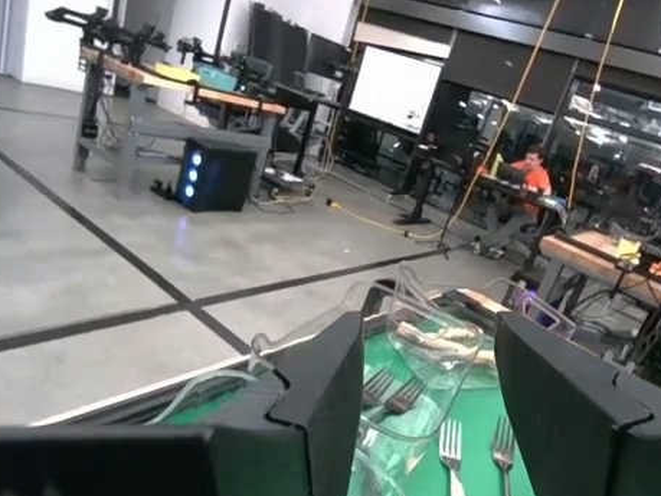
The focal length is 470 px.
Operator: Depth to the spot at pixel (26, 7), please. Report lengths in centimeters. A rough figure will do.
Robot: 477 cm
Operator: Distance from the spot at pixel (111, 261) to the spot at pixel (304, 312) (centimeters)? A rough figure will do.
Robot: 98 cm
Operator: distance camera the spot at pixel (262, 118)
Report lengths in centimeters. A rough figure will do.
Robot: 384 cm
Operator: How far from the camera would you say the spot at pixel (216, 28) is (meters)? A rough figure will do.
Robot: 3.99 m
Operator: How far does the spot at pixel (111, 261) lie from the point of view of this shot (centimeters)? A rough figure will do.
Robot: 244 cm
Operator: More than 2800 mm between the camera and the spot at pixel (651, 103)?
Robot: yes
